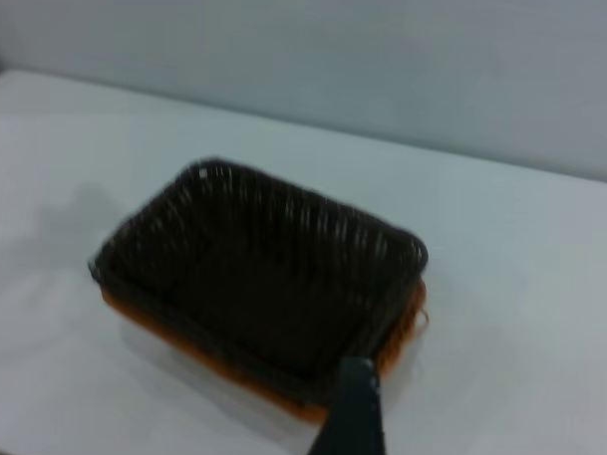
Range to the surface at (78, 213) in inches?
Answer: 32.5
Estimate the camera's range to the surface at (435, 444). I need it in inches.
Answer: 23.3
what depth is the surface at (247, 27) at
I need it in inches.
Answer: 32.7
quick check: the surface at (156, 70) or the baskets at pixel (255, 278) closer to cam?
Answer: baskets at pixel (255, 278)
